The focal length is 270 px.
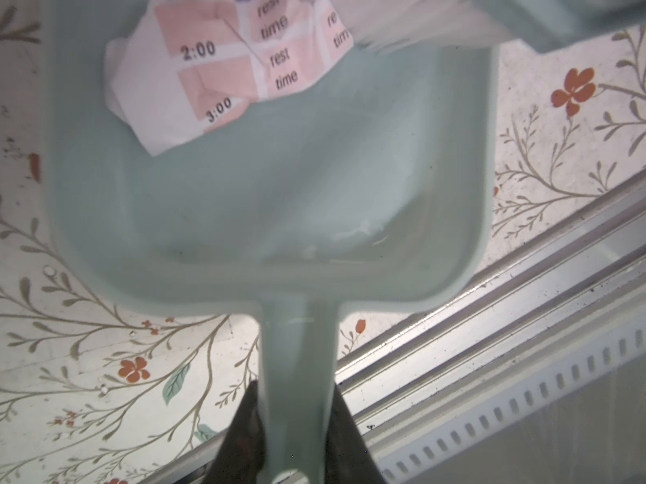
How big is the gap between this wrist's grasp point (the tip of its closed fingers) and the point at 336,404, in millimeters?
20

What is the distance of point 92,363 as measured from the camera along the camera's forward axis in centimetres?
12.4

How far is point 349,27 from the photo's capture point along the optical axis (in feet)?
0.30

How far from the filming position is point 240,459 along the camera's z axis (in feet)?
0.20

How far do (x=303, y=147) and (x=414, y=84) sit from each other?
46mm

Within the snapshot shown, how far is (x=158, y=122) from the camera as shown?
2.95 inches

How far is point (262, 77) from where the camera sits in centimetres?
8.1

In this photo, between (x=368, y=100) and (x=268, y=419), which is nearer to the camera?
(x=268, y=419)

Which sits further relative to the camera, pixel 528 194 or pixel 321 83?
pixel 528 194

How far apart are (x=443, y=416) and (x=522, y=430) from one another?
7.6cm

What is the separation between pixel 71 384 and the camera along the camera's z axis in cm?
12.6

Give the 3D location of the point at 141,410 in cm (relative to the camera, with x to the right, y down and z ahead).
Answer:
(-10.2, 8.9, 14.2)

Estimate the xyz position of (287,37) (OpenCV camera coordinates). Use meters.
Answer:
(-0.011, -0.057, 0.080)

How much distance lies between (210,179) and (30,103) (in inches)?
2.64

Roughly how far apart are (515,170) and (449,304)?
71mm

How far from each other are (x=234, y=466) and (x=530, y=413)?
0.795ft

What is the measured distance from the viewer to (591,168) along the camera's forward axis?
0.15 m

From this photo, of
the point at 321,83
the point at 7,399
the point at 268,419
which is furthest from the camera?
the point at 7,399

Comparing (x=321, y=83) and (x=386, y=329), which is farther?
(x=386, y=329)

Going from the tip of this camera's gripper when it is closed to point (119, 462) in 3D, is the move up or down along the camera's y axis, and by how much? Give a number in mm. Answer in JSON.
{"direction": "down", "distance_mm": 75}

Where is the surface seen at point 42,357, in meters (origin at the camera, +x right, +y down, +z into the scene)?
(-0.137, 0.053, 0.117)

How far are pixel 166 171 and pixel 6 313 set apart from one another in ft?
0.35

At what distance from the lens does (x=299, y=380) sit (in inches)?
2.89

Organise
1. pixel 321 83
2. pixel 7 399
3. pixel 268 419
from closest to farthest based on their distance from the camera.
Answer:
pixel 268 419 → pixel 321 83 → pixel 7 399

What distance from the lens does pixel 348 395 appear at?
172 mm

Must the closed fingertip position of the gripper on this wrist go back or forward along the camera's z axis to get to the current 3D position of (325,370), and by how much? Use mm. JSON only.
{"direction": "back", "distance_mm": 18}

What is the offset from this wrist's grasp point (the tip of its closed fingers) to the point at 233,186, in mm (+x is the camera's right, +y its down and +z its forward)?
(-20, -69, 1)
